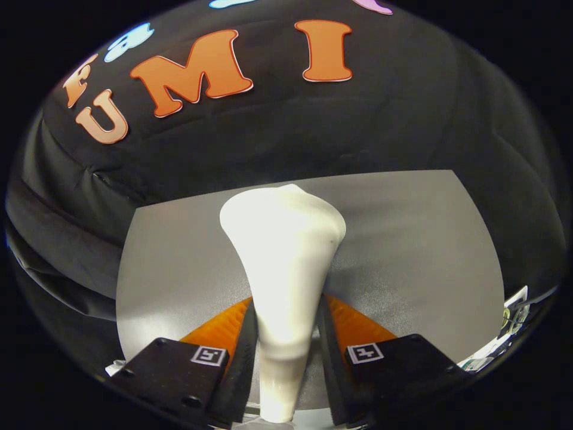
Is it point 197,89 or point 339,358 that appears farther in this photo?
point 197,89

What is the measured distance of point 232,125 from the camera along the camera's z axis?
62.5 cm

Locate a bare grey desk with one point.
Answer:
[415, 239]

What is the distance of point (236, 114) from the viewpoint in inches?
23.08

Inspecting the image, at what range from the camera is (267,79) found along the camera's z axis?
478mm

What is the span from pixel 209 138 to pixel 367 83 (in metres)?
0.657

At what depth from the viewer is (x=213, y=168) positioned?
797mm

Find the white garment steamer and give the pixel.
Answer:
(284, 257)

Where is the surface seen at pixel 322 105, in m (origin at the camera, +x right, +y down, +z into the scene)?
(0.128, -0.463, 0.588)

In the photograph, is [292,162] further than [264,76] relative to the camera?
Yes

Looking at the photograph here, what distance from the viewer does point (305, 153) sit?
0.768 meters

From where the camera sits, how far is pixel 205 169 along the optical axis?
2.612 feet

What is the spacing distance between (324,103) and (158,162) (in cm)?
77.5

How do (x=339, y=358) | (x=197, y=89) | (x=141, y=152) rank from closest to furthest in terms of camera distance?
1. (x=339, y=358)
2. (x=197, y=89)
3. (x=141, y=152)

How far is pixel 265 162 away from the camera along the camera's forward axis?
792 mm

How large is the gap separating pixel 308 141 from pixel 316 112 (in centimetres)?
14.5

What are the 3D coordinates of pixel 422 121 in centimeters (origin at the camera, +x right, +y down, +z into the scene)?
(59.6, -47.9, 58.2)

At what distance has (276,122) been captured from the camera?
636 mm

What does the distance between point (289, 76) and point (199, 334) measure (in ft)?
2.383
